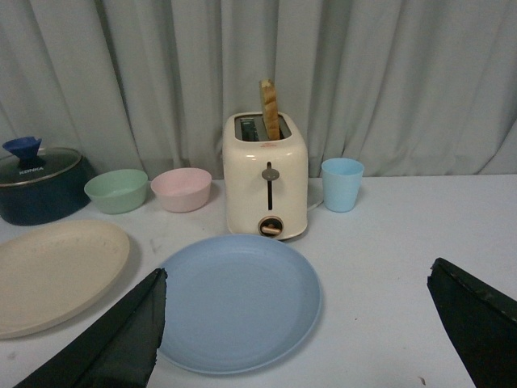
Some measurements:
What's the actual width across the cream toaster? Answer: roughly 12.6 centimeters
Length of the cream toaster (longest side)? Answer: roughly 17.9 centimeters
Which has more distance from the camera: the beige plate seen at (58,268) or the blue plate seen at (243,305)? Answer: the beige plate
